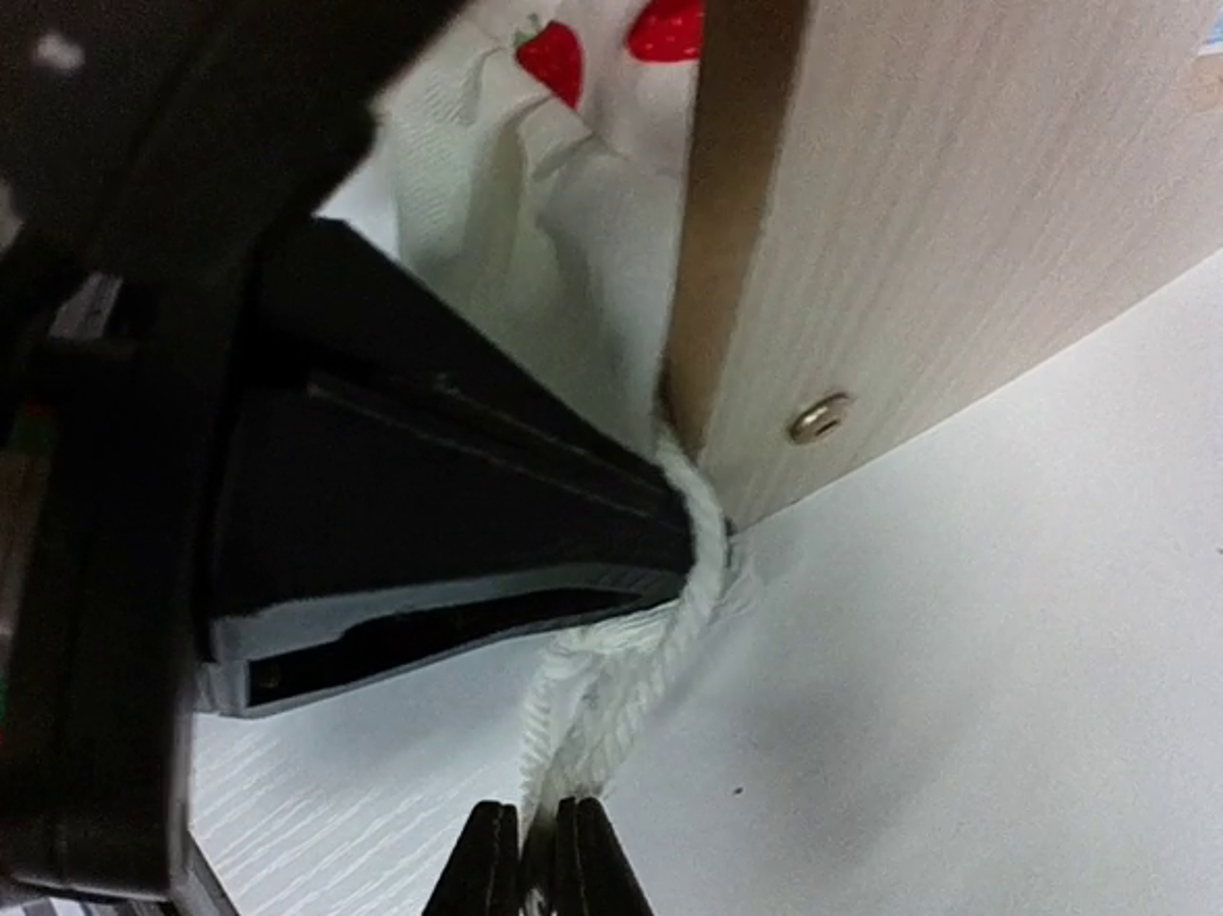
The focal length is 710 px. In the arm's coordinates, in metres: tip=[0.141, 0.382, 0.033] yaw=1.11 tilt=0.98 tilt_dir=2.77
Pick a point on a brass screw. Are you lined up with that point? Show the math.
Brass screw: pixel (804, 433)
Spot straight below the gripper: (539, 830)
Error right in the image ≈ 0.046 m
Error up in the image ≈ 0.061 m
Image right, in the arm's axes = (cos(yaw), sin(yaw)) = (cos(1.11), sin(1.11)) = (0.445, 0.896)
Image up, in the arm's axes = (-sin(yaw), cos(yaw)) = (-0.896, 0.445)
Move = error right × image right + error up × image up = 0.046 × (0.445, 0.896) + 0.061 × (-0.896, 0.445) = (-0.034, 0.068) m
New position = tip + move = (0.141, 0.382) + (-0.034, 0.068) = (0.107, 0.450) m
Distance to move = √((-0.034)² + 0.068²) = 0.076 m
Lined up (within 0.02 m)? 0.076 ≥ 0.02, so no
